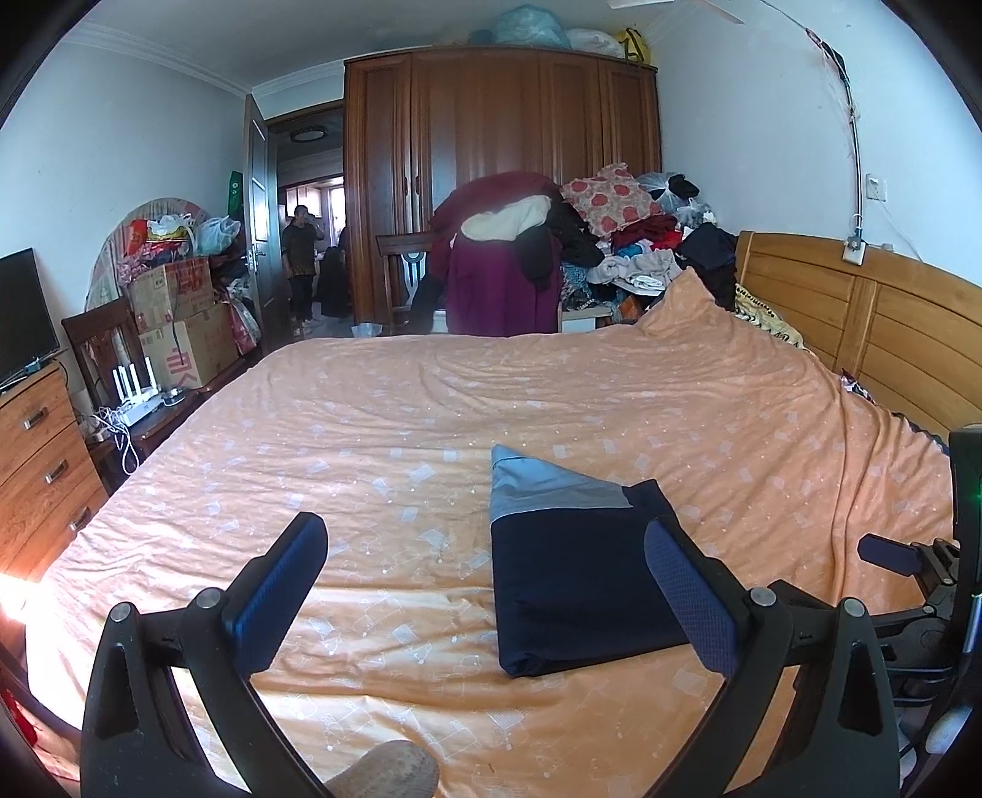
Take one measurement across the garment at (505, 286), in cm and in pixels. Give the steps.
Real span: about 54.2 cm
Edges: (447, 286), (560, 286)
Apparent span = 560 - 447 = 113 px
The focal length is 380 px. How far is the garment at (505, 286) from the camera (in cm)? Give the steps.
Depth = focal length * real span / apparent span = 380 * 54.2 / 113 = 182.3 cm
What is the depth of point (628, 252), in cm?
168.2
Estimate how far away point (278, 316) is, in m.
2.41
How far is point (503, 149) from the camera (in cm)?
195.3
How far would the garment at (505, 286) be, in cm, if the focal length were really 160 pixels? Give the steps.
Depth = focal length * real span / apparent span = 160 * 54.2 / 113 = 76.7 cm
